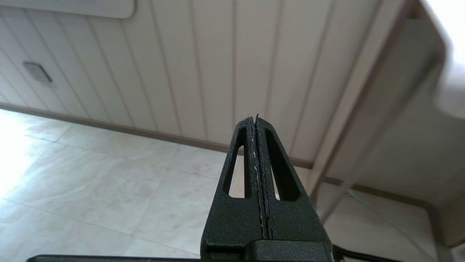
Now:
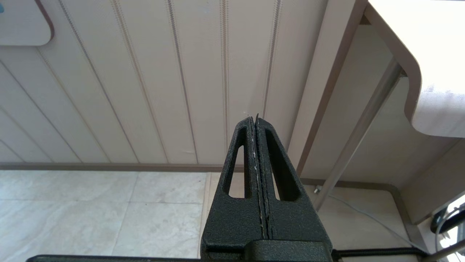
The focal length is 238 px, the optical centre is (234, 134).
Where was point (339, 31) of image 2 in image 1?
[388, 24]
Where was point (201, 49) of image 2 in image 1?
[255, 35]
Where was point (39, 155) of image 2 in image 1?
[102, 114]
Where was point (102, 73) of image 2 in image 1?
[166, 48]
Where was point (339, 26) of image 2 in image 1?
[389, 20]
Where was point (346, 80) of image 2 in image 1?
[392, 82]
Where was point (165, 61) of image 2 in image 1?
[222, 43]
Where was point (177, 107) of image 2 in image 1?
[224, 88]
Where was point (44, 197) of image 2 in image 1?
[101, 150]
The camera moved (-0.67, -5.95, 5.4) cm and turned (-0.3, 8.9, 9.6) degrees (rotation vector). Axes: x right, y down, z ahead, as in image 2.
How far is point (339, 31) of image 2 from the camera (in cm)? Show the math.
Match in image 1: (388, 24)
Lens distortion: small
Without the rotation = (388, 24) rotated by (0.3, -8.9, -9.6) degrees = (322, 11)
Parallax in y = 11 - 31 = -20 px
Pixels from centre = 11 - 134 = -123 px
Depth = (focal length × move down - pixels from centre × move ahead) / parallax = (238 × (-5.95) - (-123) × 5.4) / (-20) = (-1416.1 - (-664.2)) / (-20) = -751.9 / (-20) = 37.6 cm
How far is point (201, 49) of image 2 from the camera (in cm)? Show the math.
Match in image 1: (255, 35)
Lens distortion: small
Without the rotation = (255, 35) rotated by (0.3, -8.9, -9.6) degrees = (201, 34)
Parallax in y = 34 - 49 = -15 px
Pixels from centre = 34 - 134 = -100 px
Depth = (focal length × move down - pixels from centre × move ahead) / parallax = (238 × (-5.95) - (-100) × 5.4) / (-15) = (-1416.1 - (-540)) / (-15) = -876.1 / (-15) = 58.4 cm
